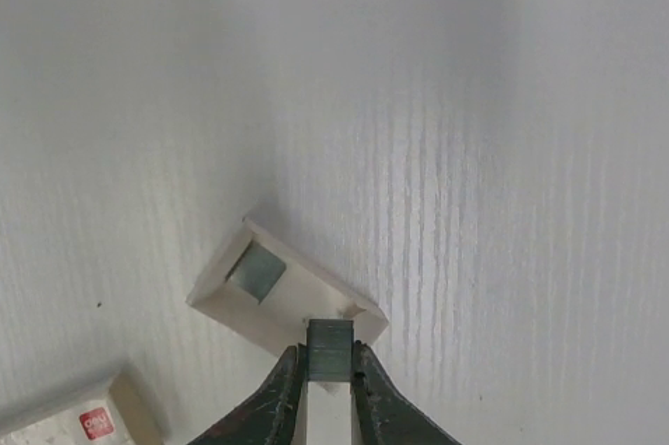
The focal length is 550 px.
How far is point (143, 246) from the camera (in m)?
0.166
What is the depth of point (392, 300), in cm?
18.0
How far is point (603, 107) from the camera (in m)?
0.170
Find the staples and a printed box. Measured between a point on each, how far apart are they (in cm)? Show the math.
Staples: pixel (328, 349), depth ≈ 14.7 cm
Printed box: pixel (59, 426), depth ≈ 16.4 cm
Gap across the image ≈ 8.6 cm
Depth gap = 16.4 − 14.7 = 1.7 cm
Distance = √(gap across the image² + depth gap²) = √(8.6² + 1.7²) = 8.8 cm
